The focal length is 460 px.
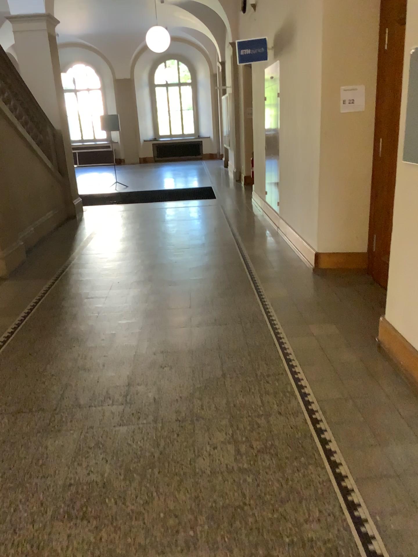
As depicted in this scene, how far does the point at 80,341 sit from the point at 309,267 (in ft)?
8.11

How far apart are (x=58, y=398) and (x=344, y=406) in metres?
1.66

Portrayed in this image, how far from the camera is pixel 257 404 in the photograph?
2623mm

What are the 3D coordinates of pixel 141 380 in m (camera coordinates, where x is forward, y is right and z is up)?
(2.93, -0.42, -0.69)

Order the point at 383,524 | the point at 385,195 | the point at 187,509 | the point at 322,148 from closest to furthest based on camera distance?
the point at 383,524, the point at 187,509, the point at 385,195, the point at 322,148

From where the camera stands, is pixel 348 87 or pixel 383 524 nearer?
pixel 383 524

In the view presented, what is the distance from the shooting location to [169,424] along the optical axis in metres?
2.49

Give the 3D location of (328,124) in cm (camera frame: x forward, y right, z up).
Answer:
(430, 112, 138)

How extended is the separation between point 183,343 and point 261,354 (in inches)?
23.3

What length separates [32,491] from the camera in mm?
2080

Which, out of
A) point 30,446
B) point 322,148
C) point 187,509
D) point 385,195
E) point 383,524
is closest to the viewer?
point 383,524

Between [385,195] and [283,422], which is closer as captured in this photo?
[283,422]

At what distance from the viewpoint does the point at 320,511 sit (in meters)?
1.88

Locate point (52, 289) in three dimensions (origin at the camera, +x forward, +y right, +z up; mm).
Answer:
(4668, -1570, -171)

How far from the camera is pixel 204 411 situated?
8.49ft

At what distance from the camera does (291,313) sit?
381 cm

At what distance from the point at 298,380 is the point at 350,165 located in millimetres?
2404

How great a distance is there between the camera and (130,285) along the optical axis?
464 cm

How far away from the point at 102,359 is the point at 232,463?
139 cm

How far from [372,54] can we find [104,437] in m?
3.78

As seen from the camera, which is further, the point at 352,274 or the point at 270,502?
the point at 352,274

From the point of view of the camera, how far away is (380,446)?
7.33ft

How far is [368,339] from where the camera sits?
10.8 ft
